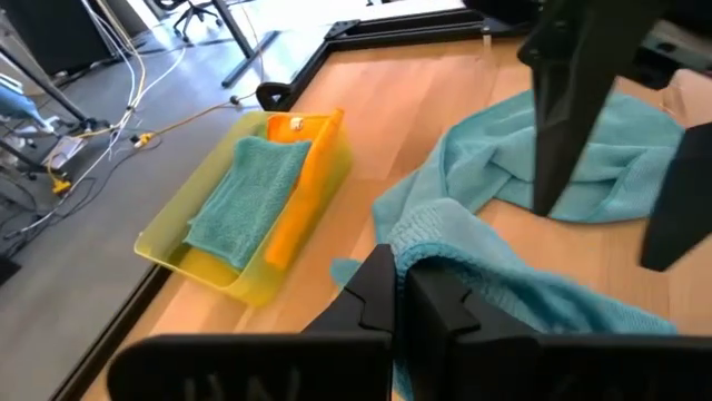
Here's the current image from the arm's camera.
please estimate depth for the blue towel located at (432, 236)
9.1 centimeters
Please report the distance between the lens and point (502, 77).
51.2 centimeters
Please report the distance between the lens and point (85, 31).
400.3 centimeters
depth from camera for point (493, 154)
38.0 centimeters
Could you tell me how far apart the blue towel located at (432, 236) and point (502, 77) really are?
49.7 centimeters
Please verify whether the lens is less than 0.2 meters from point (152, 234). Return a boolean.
false
